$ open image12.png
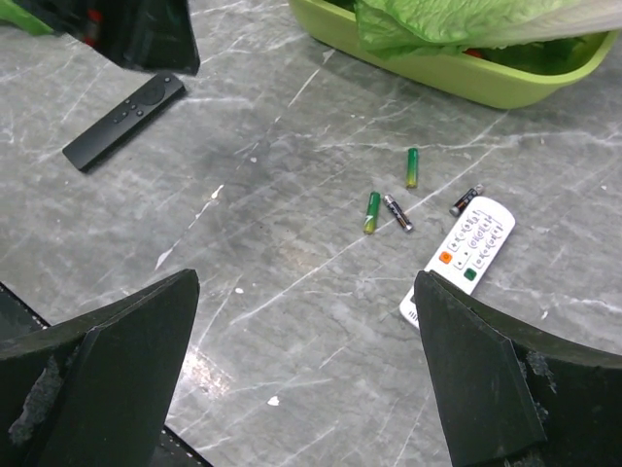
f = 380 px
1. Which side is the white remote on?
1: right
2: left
1
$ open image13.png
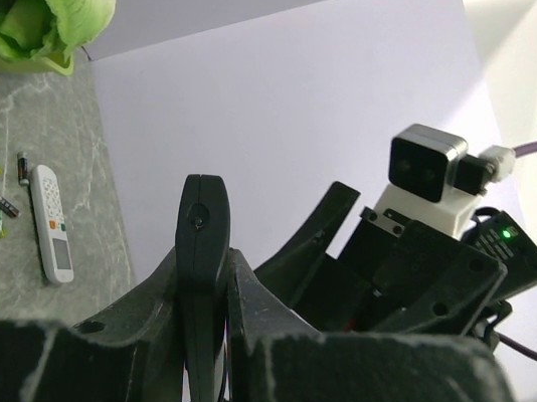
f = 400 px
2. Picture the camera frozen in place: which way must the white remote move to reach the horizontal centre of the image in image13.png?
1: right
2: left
1
